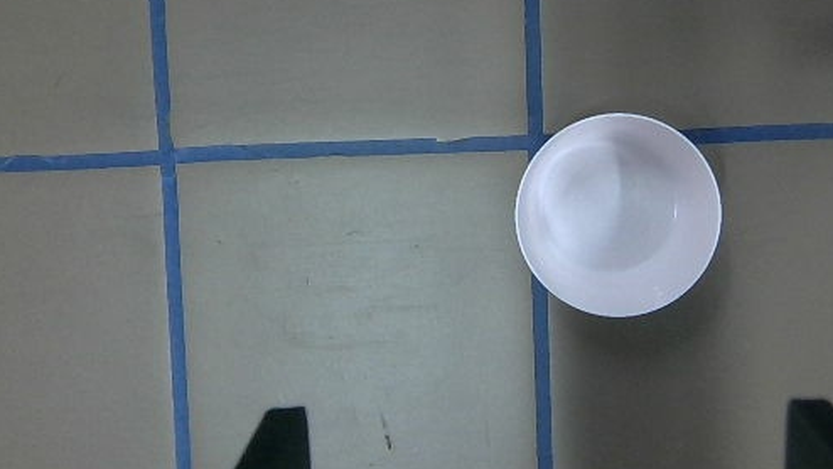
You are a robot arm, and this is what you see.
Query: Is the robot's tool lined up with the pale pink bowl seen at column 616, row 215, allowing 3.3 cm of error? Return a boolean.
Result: False
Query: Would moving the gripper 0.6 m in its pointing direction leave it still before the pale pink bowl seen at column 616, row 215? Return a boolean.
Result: False
